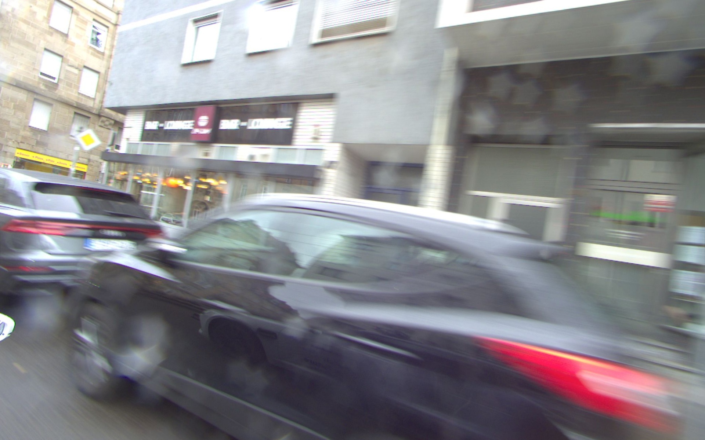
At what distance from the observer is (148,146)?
1180 cm

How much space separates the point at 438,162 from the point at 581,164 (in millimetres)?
2172

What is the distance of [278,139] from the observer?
8847mm

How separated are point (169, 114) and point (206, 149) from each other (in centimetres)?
232

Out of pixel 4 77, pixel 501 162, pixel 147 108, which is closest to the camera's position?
pixel 501 162

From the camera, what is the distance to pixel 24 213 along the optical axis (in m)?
3.93

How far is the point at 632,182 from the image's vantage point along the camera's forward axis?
6807 mm

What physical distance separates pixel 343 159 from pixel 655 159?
5.60m

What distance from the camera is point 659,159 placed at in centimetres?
614

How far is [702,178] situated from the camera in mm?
6309

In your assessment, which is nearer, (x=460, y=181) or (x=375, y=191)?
(x=460, y=181)

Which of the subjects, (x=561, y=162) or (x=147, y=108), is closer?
(x=561, y=162)

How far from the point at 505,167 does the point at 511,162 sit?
13cm

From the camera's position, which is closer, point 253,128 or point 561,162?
point 561,162

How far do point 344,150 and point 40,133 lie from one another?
85.1 feet

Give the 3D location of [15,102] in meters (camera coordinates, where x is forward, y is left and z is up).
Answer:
(22.23, 20.78, 7.55)

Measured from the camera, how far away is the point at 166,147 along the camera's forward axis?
446 inches

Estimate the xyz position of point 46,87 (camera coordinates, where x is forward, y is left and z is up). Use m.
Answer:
(23.42, 19.92, 8.86)

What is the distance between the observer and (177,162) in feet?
33.2

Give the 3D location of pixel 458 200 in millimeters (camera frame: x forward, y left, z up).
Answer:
(6562, -1882, 507)

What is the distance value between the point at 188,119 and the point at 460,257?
11151 mm

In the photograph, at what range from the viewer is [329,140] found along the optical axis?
7898 millimetres

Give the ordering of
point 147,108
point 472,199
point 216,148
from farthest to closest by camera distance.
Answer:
point 147,108, point 216,148, point 472,199
